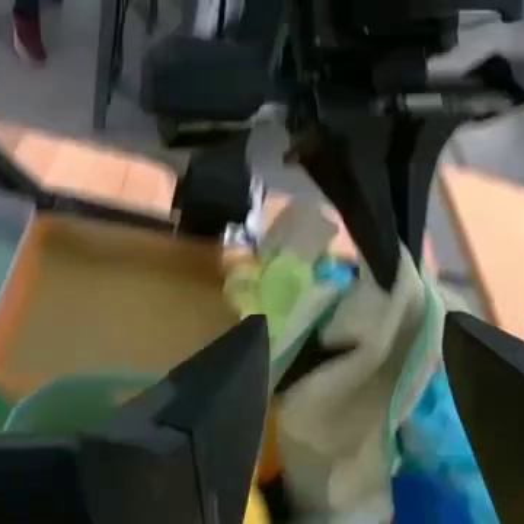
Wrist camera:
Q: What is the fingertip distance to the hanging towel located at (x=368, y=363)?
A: The gap is 109 mm.
